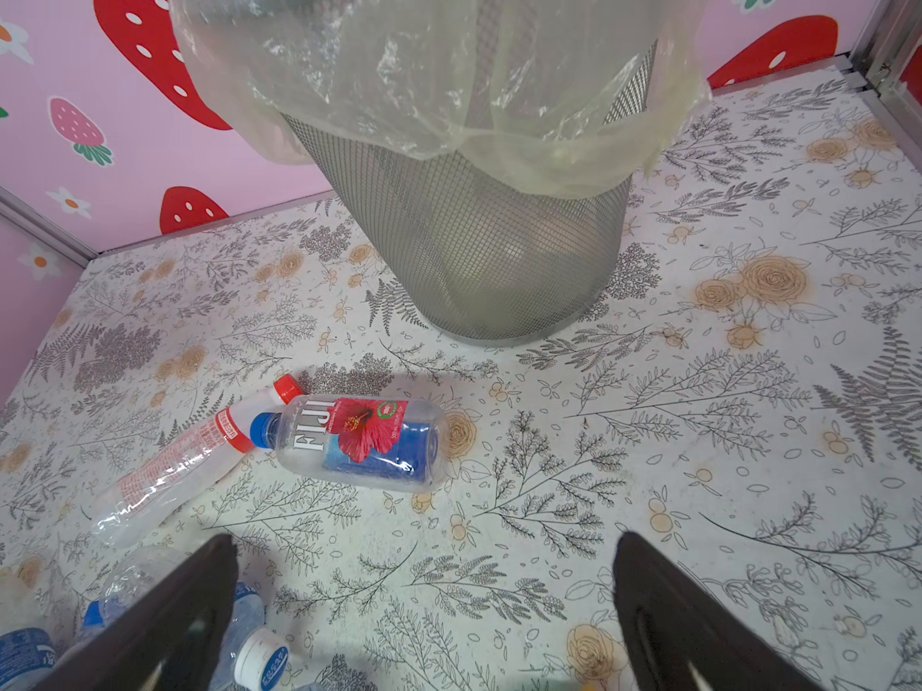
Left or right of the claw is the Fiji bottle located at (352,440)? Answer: Horizontally, the Fiji bottle located at (352,440) is offset from the gripper to the left.
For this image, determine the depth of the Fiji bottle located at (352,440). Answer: From the viewpoint of this photo, the Fiji bottle located at (352,440) is 29.1 centimeters away.
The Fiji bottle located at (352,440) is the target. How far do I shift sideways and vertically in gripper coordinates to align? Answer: In the gripper's own frame, pointing the fingers straight at the Fiji bottle located at (352,440) calls for a shift of 5.6 centimeters to the left and 10.5 centimeters down.
